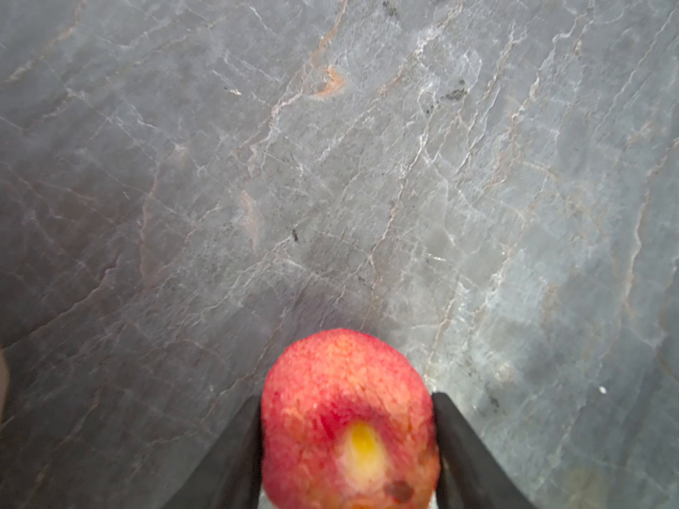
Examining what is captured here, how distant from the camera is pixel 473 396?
0.13m

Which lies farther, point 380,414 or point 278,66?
point 278,66

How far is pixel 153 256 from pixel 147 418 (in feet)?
0.21

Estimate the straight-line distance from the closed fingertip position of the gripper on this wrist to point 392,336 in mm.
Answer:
46

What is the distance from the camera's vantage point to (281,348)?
12.7 cm

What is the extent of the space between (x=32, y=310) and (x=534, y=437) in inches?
8.82

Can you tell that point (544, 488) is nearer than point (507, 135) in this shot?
Yes

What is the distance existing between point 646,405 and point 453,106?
0.16 meters

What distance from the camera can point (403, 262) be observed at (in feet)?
0.45

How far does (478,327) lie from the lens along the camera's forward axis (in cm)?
13.3

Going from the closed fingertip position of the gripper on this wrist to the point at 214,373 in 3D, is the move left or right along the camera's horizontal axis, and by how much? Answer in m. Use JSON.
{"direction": "left", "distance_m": 0.053}

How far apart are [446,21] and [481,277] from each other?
13.2 centimetres

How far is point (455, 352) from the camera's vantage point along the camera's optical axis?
131 millimetres

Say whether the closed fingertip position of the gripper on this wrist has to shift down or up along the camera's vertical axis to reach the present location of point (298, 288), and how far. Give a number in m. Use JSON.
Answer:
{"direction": "up", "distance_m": 0.035}

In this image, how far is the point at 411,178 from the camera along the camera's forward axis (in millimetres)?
142

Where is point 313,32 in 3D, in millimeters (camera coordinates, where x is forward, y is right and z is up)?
(150, -14, 110)

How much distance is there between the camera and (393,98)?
148 millimetres

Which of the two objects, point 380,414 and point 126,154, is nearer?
point 380,414

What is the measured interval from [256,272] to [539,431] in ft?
0.47

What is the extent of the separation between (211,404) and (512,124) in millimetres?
192

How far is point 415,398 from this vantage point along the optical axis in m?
0.08

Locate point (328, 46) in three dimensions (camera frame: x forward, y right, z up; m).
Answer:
(0.150, -0.006, 0.102)

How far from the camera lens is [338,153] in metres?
0.14

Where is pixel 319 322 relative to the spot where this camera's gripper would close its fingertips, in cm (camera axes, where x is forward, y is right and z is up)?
(3.5, -0.8, 2.1)

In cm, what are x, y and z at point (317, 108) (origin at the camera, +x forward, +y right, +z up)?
(14.4, -1.1, 6.9)
